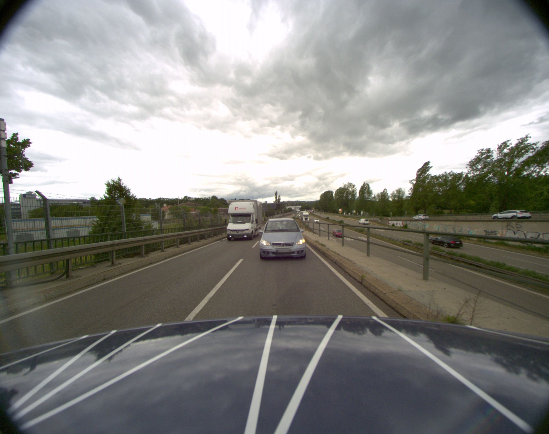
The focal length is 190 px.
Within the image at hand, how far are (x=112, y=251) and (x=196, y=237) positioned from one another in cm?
788

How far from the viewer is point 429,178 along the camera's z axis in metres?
56.1

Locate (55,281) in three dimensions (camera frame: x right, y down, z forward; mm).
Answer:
(-5831, 1660, 5110)

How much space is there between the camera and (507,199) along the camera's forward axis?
154 ft

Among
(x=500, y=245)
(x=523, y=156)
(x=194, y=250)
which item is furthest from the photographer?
(x=523, y=156)

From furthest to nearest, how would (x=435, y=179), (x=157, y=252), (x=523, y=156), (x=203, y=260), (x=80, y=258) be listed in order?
(x=435, y=179) → (x=523, y=156) → (x=157, y=252) → (x=203, y=260) → (x=80, y=258)

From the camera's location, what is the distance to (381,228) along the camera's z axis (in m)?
55.3

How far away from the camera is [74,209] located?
5977 millimetres

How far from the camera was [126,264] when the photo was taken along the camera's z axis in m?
6.99

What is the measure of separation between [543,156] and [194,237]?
6454 cm

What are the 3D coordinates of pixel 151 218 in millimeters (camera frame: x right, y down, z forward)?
(-6115, -19, 9527)

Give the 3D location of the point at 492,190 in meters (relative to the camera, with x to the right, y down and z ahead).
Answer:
(45.21, -5.89, 40.25)

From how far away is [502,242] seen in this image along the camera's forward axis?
29.3 metres

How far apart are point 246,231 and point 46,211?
32.2 ft

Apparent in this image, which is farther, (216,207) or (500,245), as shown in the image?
(500,245)

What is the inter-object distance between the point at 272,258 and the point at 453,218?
2256 inches

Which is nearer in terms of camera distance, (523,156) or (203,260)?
(203,260)

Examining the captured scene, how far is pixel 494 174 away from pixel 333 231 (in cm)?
3535

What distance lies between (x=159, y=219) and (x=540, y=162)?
6310cm

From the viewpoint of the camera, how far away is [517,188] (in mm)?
41124

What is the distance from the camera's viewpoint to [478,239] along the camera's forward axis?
33.1m

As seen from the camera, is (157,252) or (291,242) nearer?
(291,242)

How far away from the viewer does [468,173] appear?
46.4m
